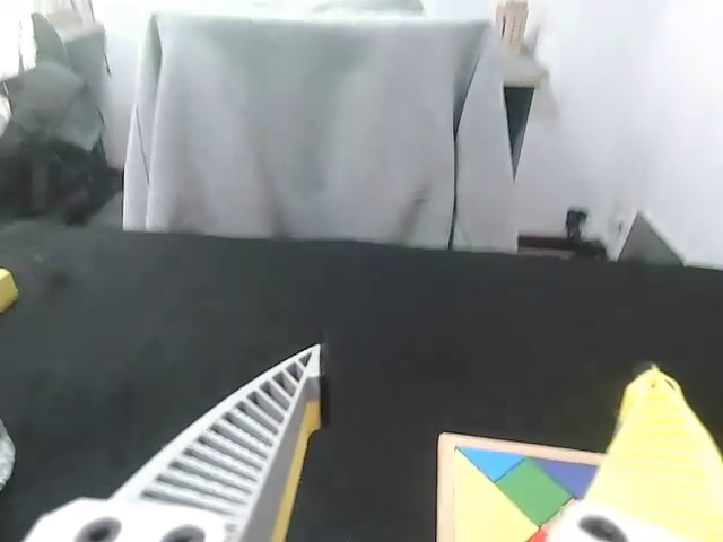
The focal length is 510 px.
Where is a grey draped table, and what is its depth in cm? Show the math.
Pixel: (304, 123)
Edges: (133, 107), (508, 129)
Apparent size = √((508 − 133)² + (129 − 107)²) = 376 px
Physical size ≈ 49.7 cm
Depth = focal length × physical size / apparent size = 510 × 49.7 / 376 = 67.4 cm
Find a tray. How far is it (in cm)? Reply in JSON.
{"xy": [445, 483], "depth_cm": 34.6}
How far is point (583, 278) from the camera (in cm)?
55.8
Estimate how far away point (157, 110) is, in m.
0.69
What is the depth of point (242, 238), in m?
0.62
